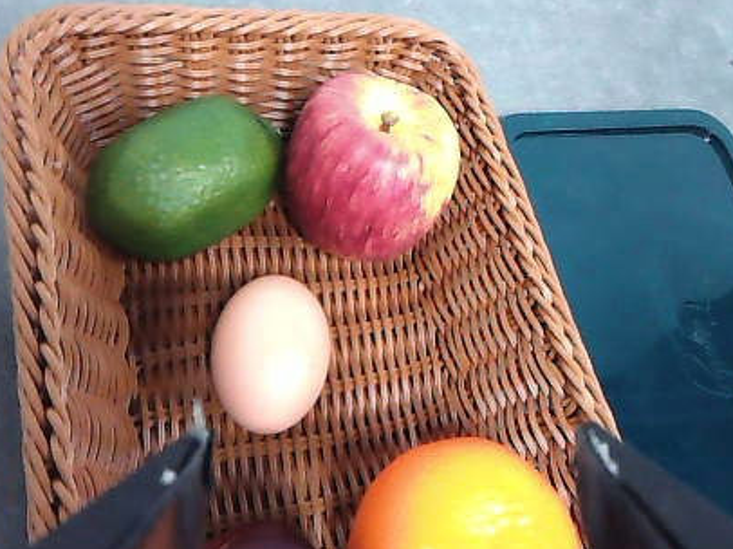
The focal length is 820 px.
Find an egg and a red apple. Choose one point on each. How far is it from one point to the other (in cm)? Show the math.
Egg: at (269, 353), depth ≈ 29.4 cm
Red apple: at (372, 163), depth ≈ 31.2 cm
Difference in the image plane ≈ 7.9 cm
Depth difference = 31.2 - 29.4 = 1.8 cm
Total distance = √(difference in the image plane² + depth difference²) = √(7.9² + 1.8²) = 8.1 cm
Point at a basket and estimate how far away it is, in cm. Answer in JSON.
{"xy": [55, 289], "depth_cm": 26.9}
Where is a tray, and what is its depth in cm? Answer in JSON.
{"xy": [703, 345], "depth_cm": 41.6}
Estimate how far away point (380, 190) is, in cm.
31.5
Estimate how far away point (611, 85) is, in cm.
49.6
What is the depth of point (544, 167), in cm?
44.4
